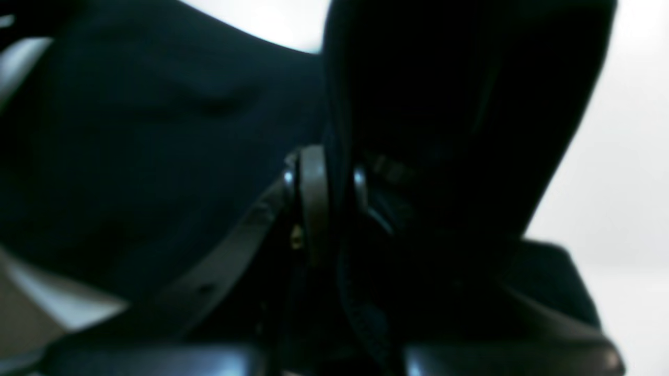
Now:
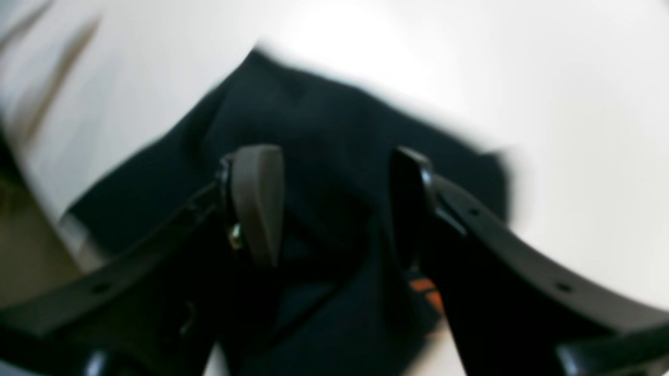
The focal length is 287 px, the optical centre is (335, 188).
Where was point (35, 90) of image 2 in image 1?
out of view
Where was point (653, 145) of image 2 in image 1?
out of view
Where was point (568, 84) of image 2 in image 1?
out of view
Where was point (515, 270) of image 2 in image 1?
on the gripper
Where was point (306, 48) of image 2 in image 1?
out of view
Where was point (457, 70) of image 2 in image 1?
out of view
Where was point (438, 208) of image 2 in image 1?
on the gripper
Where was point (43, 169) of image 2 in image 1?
out of view
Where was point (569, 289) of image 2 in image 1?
on the gripper
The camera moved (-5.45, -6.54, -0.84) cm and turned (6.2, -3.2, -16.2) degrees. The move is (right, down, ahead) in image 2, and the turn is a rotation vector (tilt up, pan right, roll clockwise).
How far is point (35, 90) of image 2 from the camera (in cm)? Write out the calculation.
Match in image 1: out of view, so can't triangulate
Depth ≈ 23.1 cm
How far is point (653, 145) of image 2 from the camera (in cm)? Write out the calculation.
Match in image 1: out of view, so can't triangulate
Depth ≈ 24.1 cm
